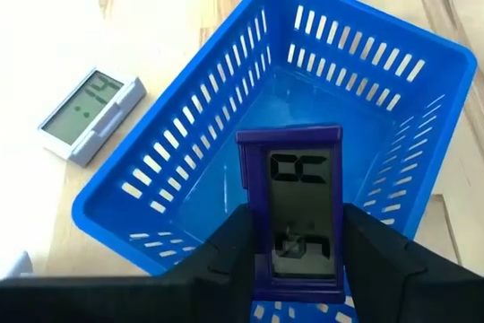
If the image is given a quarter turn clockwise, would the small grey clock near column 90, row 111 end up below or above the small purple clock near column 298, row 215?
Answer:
above
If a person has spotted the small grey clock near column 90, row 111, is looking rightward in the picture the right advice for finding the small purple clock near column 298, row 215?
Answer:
yes
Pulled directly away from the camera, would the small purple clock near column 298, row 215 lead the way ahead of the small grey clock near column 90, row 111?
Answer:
no
